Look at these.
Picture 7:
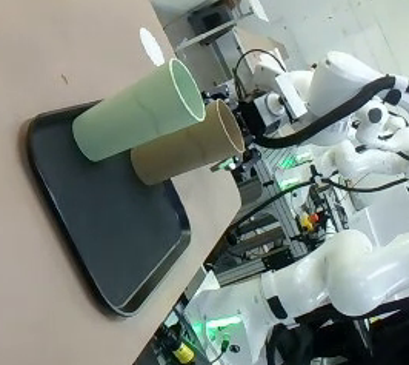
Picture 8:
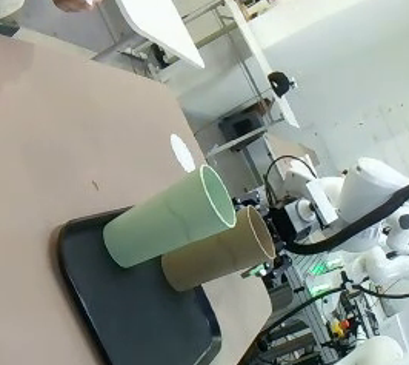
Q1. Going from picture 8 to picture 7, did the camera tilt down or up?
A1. down

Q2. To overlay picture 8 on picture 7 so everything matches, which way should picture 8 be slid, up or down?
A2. up

